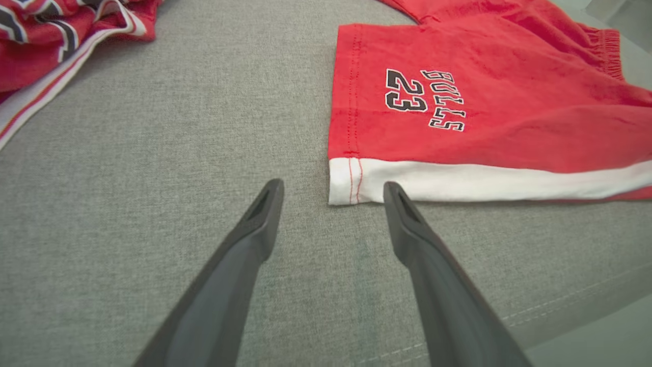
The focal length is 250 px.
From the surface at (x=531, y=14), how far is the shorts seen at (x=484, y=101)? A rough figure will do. approximately 176 mm
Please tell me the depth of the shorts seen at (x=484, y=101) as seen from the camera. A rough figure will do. approximately 189 mm
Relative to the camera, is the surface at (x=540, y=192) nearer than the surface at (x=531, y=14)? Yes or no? yes
